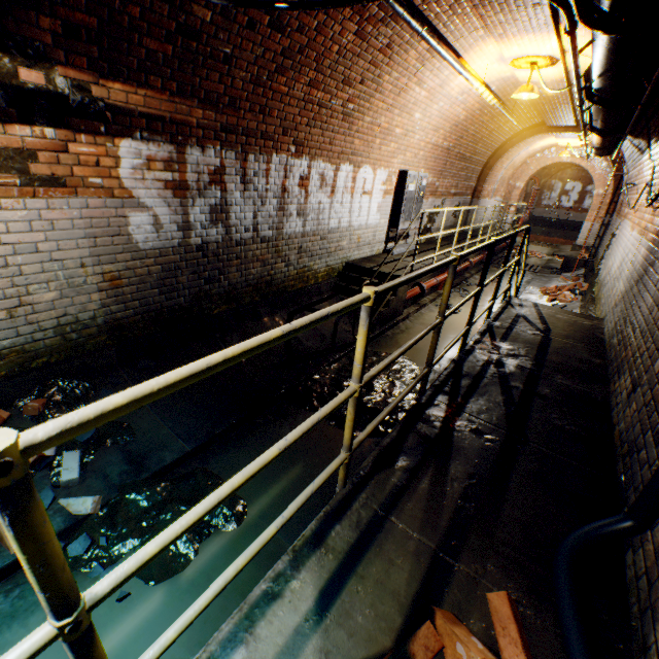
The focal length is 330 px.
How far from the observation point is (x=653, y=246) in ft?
12.0

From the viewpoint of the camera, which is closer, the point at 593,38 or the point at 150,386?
the point at 150,386

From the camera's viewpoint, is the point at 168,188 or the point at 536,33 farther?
the point at 536,33

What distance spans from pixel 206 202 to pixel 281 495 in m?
3.47

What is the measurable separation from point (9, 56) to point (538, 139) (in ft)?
53.9

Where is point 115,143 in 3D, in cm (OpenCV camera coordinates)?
(-204, -177, 314)

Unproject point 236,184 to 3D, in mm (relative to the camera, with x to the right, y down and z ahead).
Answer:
(-1232, -1912, 4355)

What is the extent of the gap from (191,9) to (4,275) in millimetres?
2868

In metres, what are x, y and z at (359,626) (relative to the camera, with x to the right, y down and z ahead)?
(0.13, 1.25, 1.38)

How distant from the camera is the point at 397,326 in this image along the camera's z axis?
22.0ft

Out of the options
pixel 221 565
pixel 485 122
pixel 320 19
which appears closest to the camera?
pixel 221 565

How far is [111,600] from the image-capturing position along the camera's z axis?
7.21ft

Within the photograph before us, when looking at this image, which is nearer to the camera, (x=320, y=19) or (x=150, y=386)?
(x=150, y=386)

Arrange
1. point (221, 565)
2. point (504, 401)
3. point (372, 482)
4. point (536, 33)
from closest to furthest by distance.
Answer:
1. point (372, 482)
2. point (221, 565)
3. point (504, 401)
4. point (536, 33)

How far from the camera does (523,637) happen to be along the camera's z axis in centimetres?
135

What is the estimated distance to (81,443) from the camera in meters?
2.99

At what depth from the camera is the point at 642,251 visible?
4.17 metres

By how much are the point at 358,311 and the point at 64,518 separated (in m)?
4.88

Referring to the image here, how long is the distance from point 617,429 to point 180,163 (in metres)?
4.87

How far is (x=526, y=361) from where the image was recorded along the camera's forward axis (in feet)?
12.1

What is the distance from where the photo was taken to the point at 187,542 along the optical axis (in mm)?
2520

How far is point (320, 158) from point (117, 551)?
5.55m

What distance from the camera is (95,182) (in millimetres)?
3129
